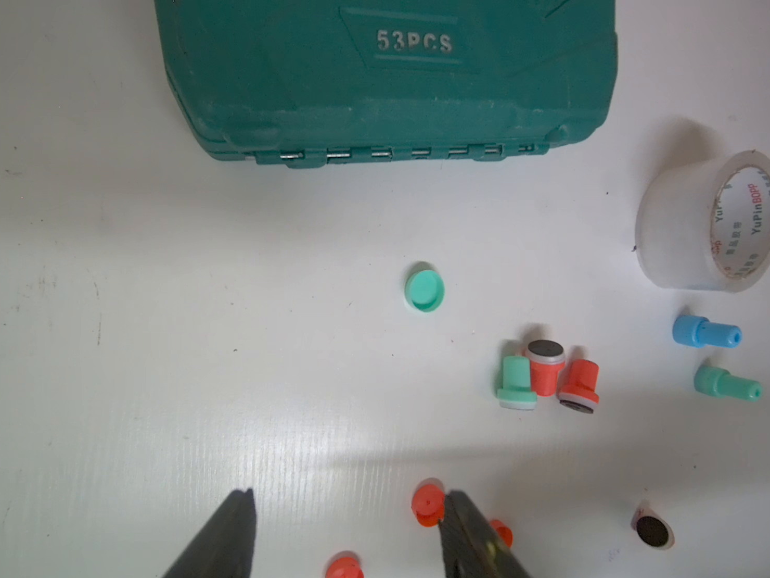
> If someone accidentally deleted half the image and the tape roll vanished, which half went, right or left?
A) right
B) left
A)
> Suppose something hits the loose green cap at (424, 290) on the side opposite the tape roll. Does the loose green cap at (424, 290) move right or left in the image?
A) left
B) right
B)
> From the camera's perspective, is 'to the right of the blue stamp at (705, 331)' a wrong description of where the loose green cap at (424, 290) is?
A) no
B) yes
B)
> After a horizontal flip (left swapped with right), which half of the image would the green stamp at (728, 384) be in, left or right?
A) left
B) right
A)
